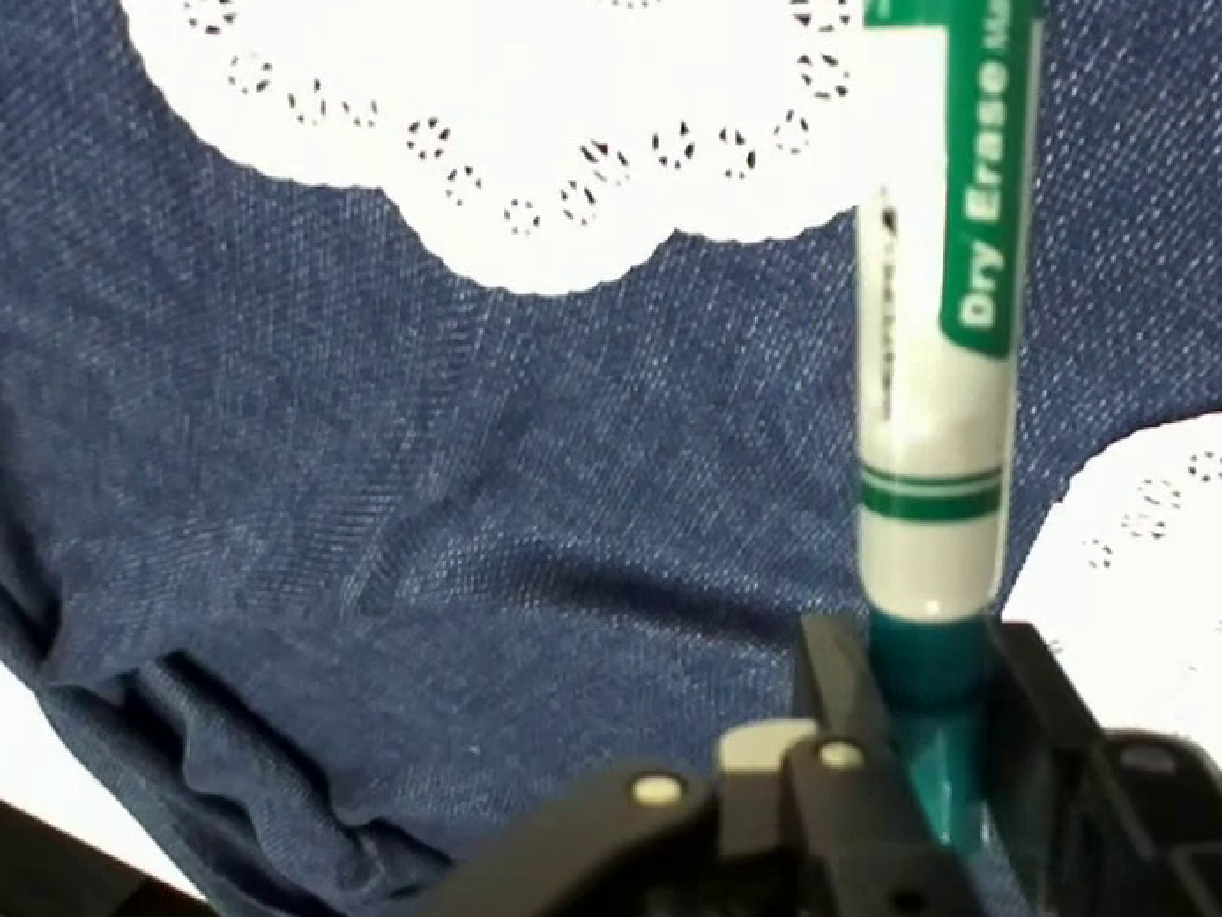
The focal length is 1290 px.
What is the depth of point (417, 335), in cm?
42.0
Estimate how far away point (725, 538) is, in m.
0.437
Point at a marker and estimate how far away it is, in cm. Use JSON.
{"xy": [935, 330], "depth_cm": 13.8}
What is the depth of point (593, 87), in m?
0.323
